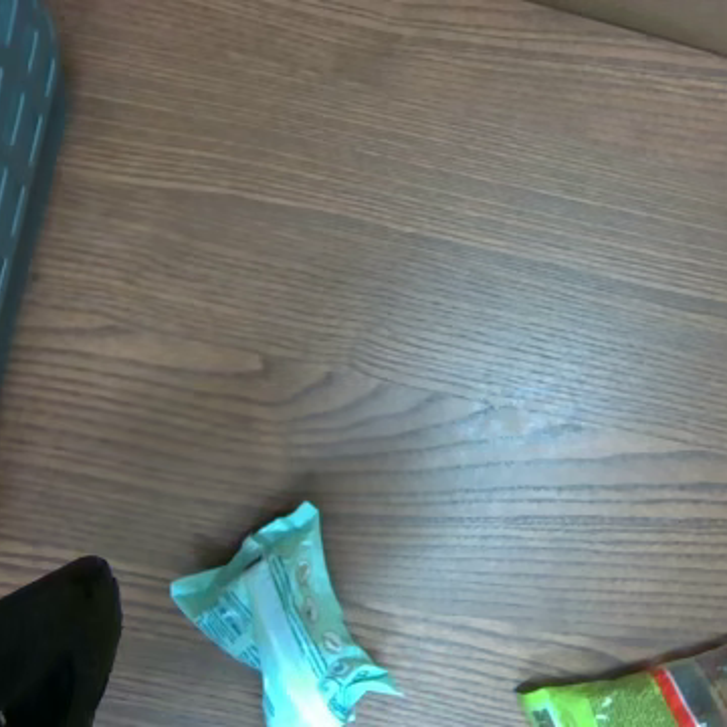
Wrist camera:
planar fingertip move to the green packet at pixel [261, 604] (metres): left: 0.092, then down: 0.168
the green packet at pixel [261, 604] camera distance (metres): 0.313
